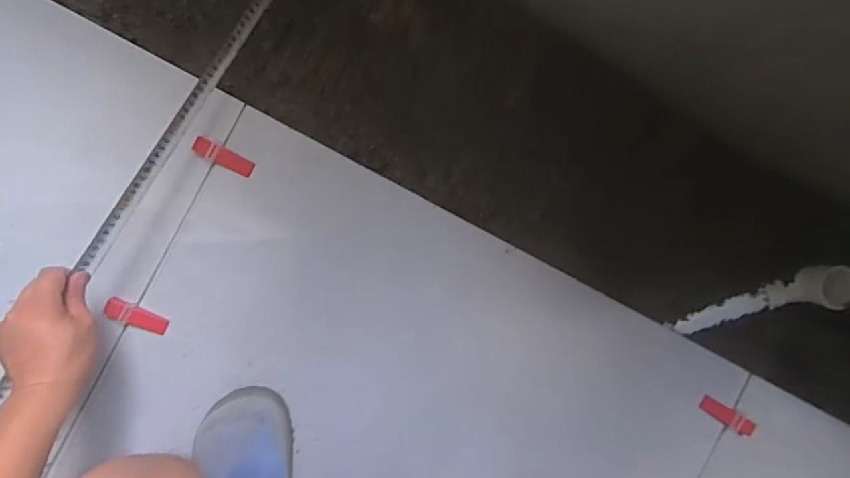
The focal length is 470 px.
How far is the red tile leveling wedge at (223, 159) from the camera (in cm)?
58.1
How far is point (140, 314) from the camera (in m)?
0.572
